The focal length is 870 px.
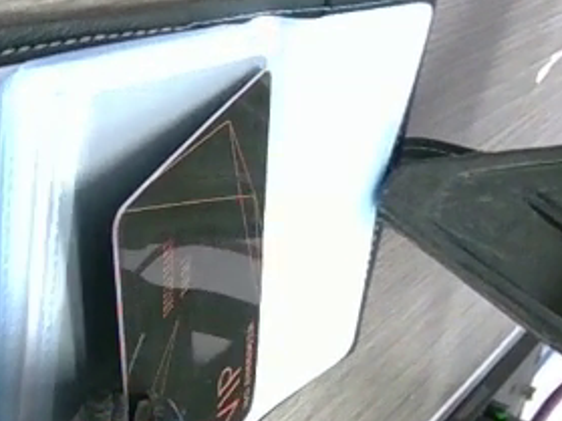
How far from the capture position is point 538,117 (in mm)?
371

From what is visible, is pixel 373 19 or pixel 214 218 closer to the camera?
pixel 214 218

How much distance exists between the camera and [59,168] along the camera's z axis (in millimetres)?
123

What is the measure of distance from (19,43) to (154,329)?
0.055m

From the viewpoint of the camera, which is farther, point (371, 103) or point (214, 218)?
point (371, 103)

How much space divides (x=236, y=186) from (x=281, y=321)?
50 mm

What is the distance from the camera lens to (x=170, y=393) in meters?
0.158

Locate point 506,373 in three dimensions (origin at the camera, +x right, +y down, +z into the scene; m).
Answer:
(0.113, 0.084, 0.460)

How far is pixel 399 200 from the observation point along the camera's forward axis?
23.0 cm

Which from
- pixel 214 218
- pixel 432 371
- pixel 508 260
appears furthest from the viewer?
pixel 432 371

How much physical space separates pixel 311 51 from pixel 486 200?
7.3 cm

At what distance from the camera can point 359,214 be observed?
0.227 m

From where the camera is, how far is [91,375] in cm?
14.1

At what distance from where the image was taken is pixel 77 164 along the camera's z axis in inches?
4.97

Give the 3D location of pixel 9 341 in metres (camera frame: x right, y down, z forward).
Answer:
(-0.040, 0.019, 0.124)

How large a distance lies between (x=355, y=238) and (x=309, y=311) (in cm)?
2.6

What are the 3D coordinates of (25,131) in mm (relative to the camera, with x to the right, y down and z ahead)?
(-35, -11, 116)

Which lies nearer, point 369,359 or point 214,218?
point 214,218

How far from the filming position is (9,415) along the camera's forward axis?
0.129m

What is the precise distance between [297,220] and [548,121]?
0.222 m

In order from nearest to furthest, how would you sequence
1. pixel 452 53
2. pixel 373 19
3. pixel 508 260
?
pixel 373 19
pixel 508 260
pixel 452 53

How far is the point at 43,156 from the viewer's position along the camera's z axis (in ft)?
0.394

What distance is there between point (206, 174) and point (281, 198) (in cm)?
3.5
